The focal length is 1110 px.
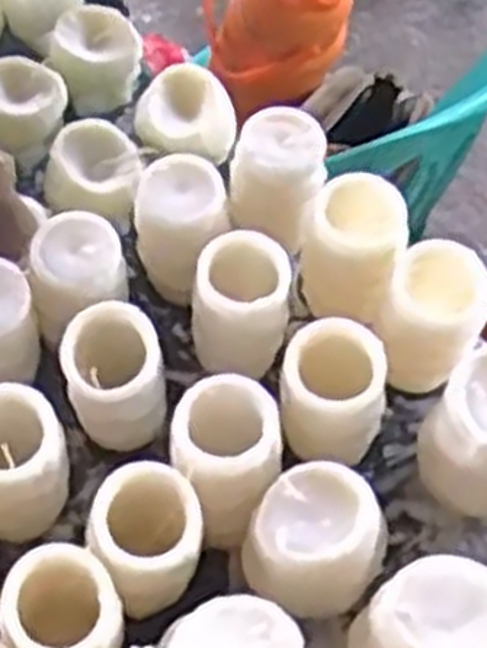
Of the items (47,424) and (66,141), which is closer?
(47,424)

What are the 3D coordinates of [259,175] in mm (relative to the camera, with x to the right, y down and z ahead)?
(11, -100, 742)

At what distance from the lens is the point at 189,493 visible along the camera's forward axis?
0.63 m

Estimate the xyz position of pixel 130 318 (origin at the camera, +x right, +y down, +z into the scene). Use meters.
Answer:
(-0.068, -0.003, 0.668)

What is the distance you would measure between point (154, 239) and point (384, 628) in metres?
0.28

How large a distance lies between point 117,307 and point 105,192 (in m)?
0.13

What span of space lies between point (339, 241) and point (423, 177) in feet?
0.99

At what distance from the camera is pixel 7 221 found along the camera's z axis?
71.8 centimetres

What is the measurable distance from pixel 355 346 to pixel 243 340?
0.08 meters

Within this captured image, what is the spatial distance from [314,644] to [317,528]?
10.3cm

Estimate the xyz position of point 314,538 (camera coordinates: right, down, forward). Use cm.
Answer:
(3.7, 11.4, 62.5)

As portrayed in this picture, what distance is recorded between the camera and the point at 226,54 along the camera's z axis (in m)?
1.12

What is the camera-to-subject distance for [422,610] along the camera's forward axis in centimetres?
60.8

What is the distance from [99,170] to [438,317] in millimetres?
260

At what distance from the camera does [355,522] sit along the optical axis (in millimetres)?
625

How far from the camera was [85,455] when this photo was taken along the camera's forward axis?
29.68 inches

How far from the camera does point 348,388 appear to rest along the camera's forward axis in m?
0.67

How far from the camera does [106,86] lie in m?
0.85

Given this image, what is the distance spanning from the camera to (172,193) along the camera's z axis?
0.72 m
